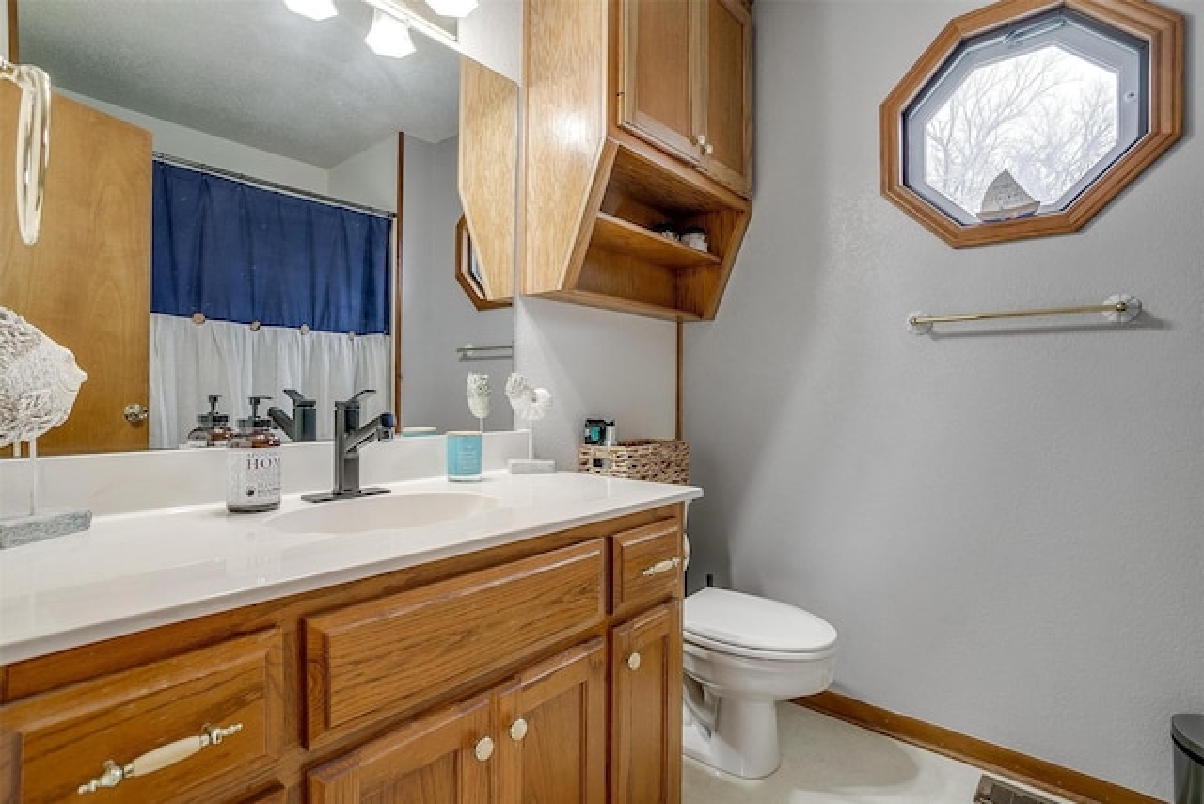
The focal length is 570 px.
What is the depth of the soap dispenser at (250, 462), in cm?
104.8
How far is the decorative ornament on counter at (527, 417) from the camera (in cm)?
168.3
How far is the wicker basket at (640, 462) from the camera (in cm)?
187.7
